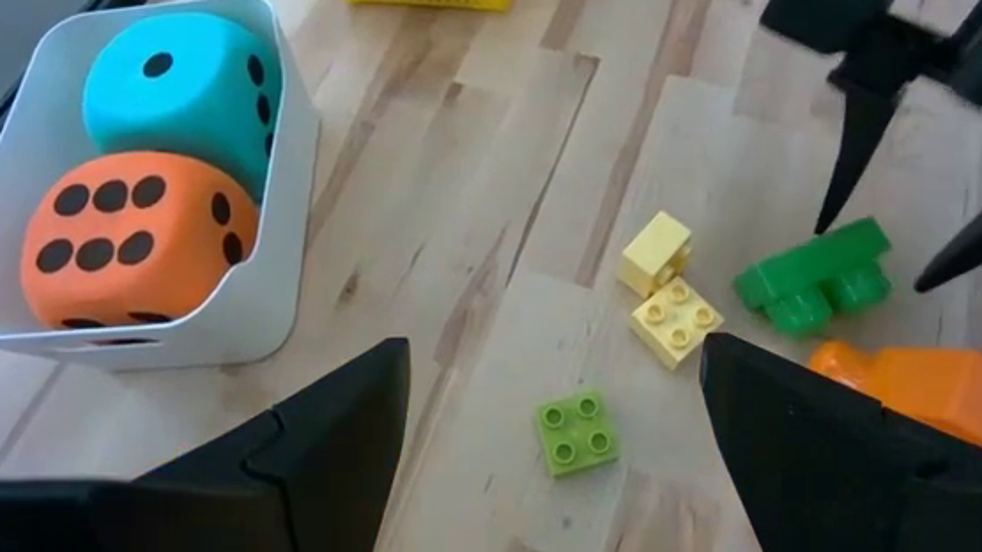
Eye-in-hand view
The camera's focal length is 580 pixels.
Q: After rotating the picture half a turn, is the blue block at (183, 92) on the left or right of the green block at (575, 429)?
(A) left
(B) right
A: (B) right
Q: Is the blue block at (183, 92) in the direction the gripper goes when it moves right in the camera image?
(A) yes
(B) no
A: (B) no
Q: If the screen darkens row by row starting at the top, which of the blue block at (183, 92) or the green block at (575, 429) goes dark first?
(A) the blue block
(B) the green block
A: (A) the blue block
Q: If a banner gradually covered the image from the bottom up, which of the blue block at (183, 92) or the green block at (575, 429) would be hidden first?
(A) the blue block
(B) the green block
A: (B) the green block
